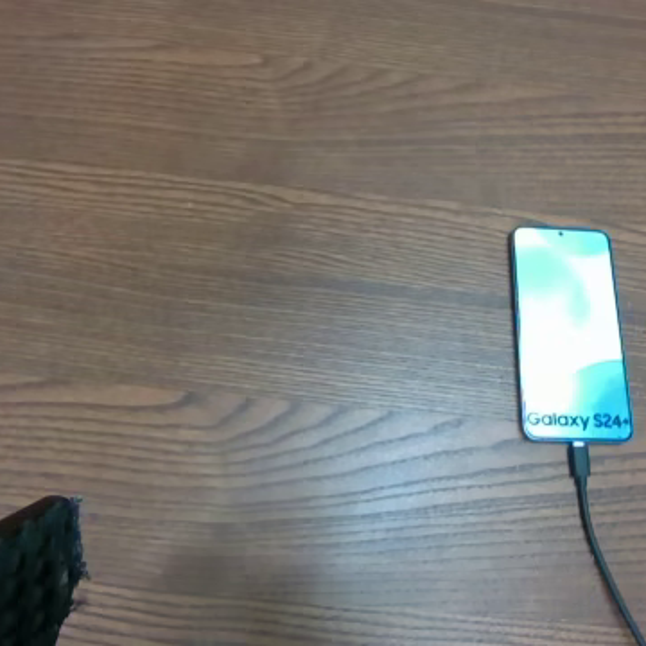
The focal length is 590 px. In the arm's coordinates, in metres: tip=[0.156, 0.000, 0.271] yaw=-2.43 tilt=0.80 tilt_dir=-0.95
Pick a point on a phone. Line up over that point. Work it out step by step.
Phone: at (569, 347)
Going straight down, the gripper lands at: (316, 531)
Gap right in the picture ≈ 0.170 m
Gap up in the picture ≈ 0.122 m
Picture right, in the arm's axes = (cos(yaw), sin(yaw)) = (cos(-2.43), sin(-2.43)) = (-0.757, -0.653)
Picture up, in the arm's axes = (-sin(yaw), cos(yaw)) = (0.653, -0.757)
Move = gap right * picture right + gap up * picture up = 0.170 * (-0.757, -0.653) + 0.122 * (0.653, -0.757) = (-0.049, -0.203) m
New position = tip + move = (0.156, 0.000) + (-0.049, -0.203) = (0.107, -0.203) m
Length of the move = sqrt((-0.049)^2 + (-0.203)^2) = 0.209 m
Lined up before the move (within 0.02 m)? 0.209 >= 0.02, so no
